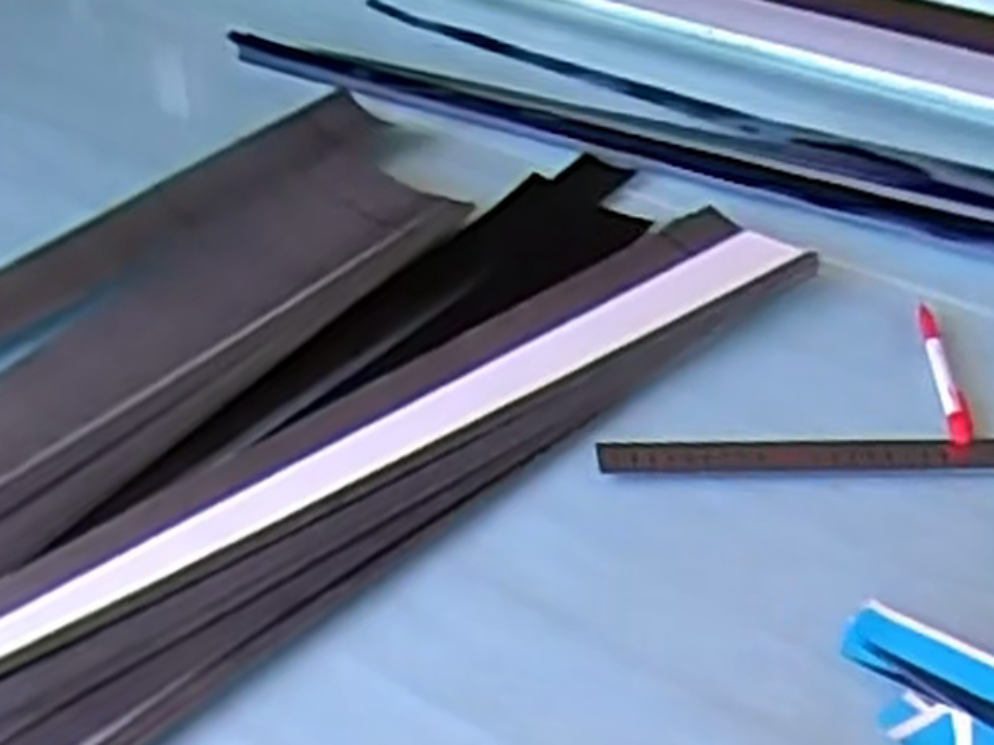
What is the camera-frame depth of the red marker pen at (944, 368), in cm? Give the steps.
Edge pixels: (925, 304), (965, 447)
Actual size parallel to the image plane ~ 8.7 cm
Size in pixels = sqrt((965 - 925)**2 + (447 - 304)**2) = 148 px
Focal length ~ 1300 px
Distance = focal length * actual size / size in pixels = 1300 * 8.7 / 148 = 76.4 cm
